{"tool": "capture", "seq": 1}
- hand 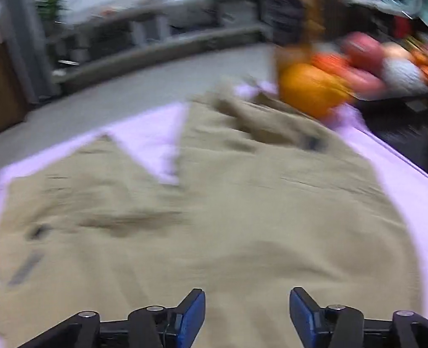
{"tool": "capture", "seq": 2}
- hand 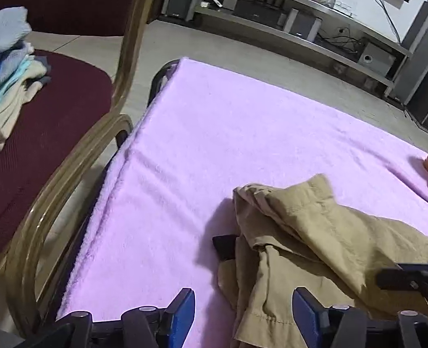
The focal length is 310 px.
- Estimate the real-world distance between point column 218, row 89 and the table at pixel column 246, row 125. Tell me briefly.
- It's about 115mm.
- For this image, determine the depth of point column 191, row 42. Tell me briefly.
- I'd estimate 1936mm.
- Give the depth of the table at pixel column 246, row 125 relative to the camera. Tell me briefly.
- About 485mm from the camera.
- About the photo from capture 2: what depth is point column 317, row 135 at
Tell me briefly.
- 533mm or so.
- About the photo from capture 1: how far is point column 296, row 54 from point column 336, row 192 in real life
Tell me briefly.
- About 275mm.
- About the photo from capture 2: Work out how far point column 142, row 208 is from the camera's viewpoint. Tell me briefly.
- 308mm.
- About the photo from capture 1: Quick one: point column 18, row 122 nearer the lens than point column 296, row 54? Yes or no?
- no
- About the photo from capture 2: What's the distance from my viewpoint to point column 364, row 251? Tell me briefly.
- It's roughly 267mm from the lens.
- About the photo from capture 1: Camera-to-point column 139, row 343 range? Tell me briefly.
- Depth: 75mm.
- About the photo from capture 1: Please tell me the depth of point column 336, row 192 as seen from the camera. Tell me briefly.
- 359mm from the camera.
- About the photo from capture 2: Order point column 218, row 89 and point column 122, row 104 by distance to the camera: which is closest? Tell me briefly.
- Point column 122, row 104, I think.
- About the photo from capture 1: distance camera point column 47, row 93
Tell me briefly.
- Somewhere near 2087mm.
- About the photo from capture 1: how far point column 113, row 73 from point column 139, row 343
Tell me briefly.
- It's about 2410mm.
